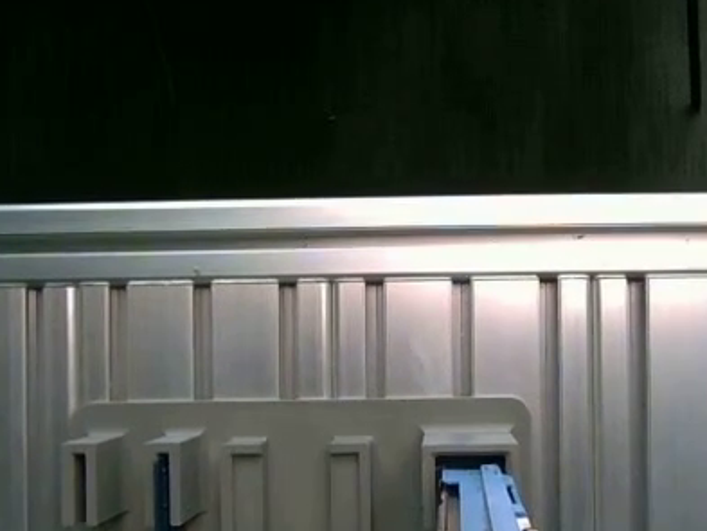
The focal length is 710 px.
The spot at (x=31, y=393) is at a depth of 339 mm.
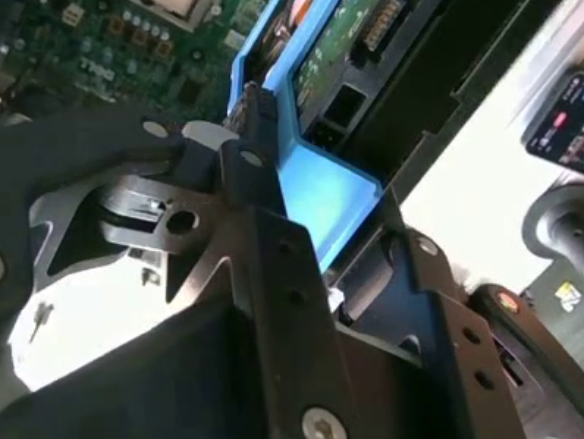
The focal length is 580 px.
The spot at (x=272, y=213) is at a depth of 96 mm.
